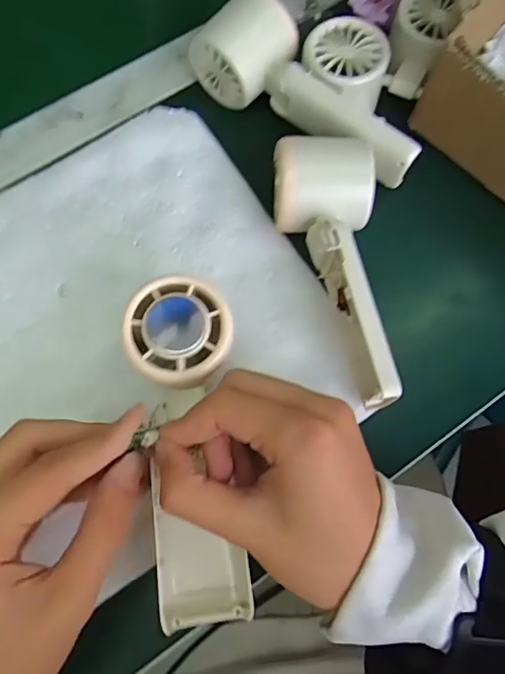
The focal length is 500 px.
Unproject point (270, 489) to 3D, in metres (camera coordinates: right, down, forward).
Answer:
(0.008, 0.065, 0.217)

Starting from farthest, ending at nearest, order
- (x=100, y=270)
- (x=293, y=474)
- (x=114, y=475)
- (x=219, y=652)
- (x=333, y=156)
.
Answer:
(x=219, y=652), (x=100, y=270), (x=333, y=156), (x=114, y=475), (x=293, y=474)

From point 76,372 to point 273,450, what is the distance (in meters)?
0.145

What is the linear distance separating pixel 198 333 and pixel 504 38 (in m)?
0.300

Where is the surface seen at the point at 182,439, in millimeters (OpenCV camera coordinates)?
(-32, 47, 231)

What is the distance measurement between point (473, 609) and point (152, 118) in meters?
0.336

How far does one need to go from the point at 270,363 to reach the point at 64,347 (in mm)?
124

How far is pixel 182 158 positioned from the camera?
0.334 meters

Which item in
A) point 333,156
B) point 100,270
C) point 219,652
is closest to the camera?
point 333,156

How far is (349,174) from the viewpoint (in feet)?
0.929

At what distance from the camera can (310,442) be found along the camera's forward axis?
0.206m

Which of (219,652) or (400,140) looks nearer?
(400,140)

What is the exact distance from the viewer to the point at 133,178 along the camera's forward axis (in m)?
0.332

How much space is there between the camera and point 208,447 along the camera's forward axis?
23.8 centimetres

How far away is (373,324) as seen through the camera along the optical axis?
263 millimetres

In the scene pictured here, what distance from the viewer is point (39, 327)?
304 mm

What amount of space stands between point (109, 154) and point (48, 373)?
0.153m

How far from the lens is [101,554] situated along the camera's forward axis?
22.1 centimetres

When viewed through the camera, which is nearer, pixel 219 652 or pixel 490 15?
pixel 490 15

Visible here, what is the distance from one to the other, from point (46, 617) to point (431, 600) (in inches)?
6.14

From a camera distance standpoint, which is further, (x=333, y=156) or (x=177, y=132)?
(x=177, y=132)

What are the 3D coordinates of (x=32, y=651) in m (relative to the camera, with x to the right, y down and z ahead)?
(-0.086, 0.123, 0.202)

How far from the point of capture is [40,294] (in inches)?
12.21
